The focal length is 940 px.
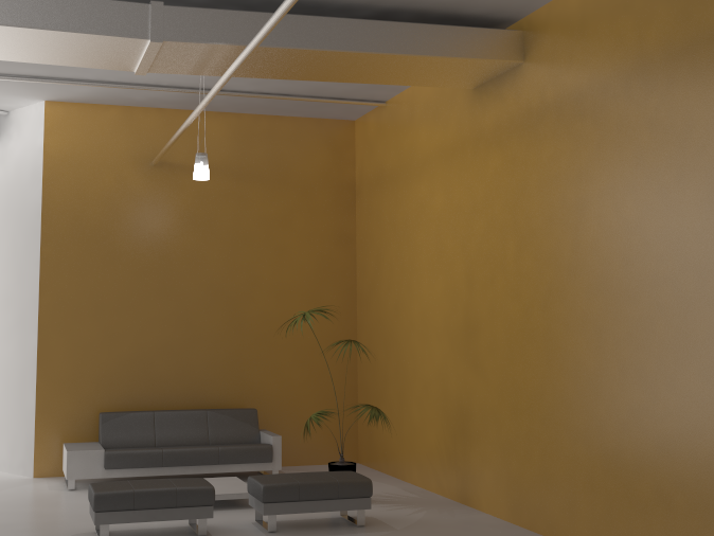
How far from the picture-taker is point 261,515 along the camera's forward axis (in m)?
8.56

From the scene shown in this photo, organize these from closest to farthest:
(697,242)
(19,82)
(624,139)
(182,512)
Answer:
(697,242) < (624,139) < (182,512) < (19,82)

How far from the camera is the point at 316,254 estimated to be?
12.3 metres

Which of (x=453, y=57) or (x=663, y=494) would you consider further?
(x=453, y=57)

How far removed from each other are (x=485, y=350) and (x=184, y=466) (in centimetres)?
371

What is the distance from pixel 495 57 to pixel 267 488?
425 cm

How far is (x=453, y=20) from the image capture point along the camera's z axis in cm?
849

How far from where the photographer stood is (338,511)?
27.3 ft

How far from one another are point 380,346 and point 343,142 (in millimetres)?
2819

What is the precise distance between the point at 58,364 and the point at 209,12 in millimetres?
5378

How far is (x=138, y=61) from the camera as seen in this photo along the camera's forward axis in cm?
789

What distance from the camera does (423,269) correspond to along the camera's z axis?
10.5 meters

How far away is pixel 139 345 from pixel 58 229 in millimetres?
1720

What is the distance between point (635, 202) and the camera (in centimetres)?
698

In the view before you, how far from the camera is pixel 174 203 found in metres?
11.6

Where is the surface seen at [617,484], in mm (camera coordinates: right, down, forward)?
(1911, 1592, 7191)

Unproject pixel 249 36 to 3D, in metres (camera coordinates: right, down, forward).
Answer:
(-0.88, -1.90, 7.57)

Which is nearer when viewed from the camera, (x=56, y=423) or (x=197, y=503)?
(x=197, y=503)

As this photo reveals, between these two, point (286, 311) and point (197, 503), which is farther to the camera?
point (286, 311)

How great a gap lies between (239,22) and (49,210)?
15.4ft

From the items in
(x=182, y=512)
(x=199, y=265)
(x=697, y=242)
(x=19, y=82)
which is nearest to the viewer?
(x=697, y=242)

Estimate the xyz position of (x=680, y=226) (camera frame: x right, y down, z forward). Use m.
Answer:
(2.19, -0.29, 6.52)

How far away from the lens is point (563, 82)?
786cm
